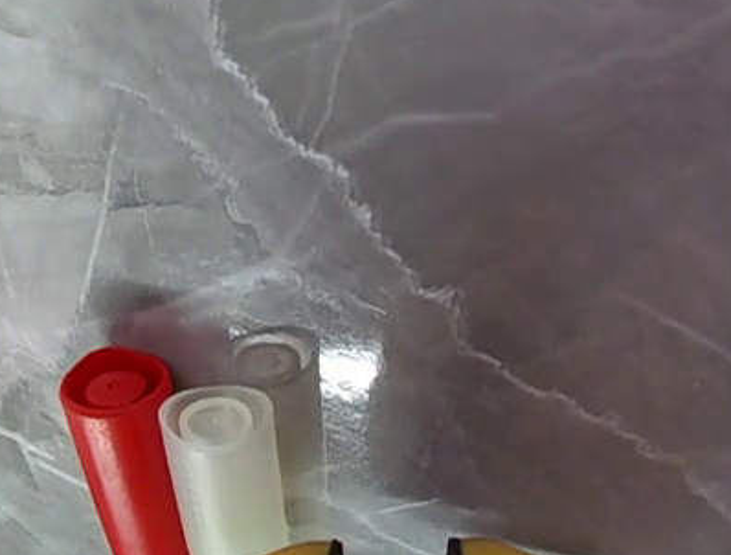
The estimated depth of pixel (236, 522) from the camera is 10.4cm.
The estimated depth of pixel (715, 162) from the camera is 7.1cm.
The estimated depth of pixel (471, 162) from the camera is 8.1cm.
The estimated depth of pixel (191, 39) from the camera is 8.6cm.
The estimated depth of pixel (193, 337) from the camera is 10.6cm.
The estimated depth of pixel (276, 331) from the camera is 10.0cm.
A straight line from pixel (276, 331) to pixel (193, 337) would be 1.4cm long.
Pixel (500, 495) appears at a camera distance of 9.8cm.
